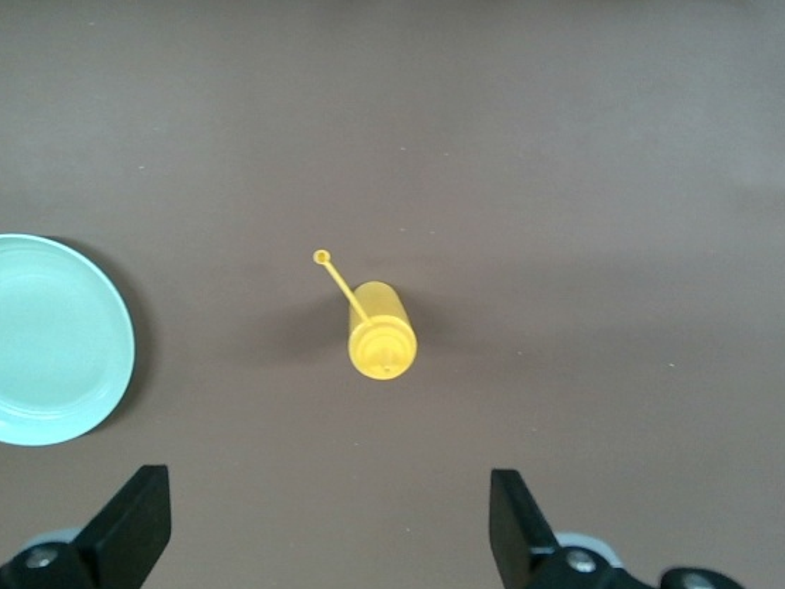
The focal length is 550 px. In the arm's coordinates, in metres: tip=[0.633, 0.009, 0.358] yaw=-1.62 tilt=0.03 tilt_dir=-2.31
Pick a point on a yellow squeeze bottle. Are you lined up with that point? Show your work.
Yellow squeeze bottle: pixel (381, 335)
Spot straight below the gripper: (345, 293)
Offset right in the picture: about 0.026 m
Offset up in the picture: about -0.007 m
Picture right, in the arm's axes = (cos(yaw), sin(yaw)) = (cos(-1.62), sin(-1.62)) = (-0.049, -0.999)
Picture up, in the arm's axes = (-sin(yaw), cos(yaw)) = (0.999, -0.049)
Move = offset right * picture right + offset up * picture up = 0.026 * (-0.049, -0.999) + (-0.007) * (0.999, -0.049) = (-0.008, -0.026) m
Target = tip + move = (0.633, 0.009) + (-0.008, -0.026) = (0.625, -0.017) m
Length of the move = sqrt((-0.008)^2 + (-0.026)^2) = 0.027 m
Lined up (within 0.02 m)? 0.027 >= 0.02, so no
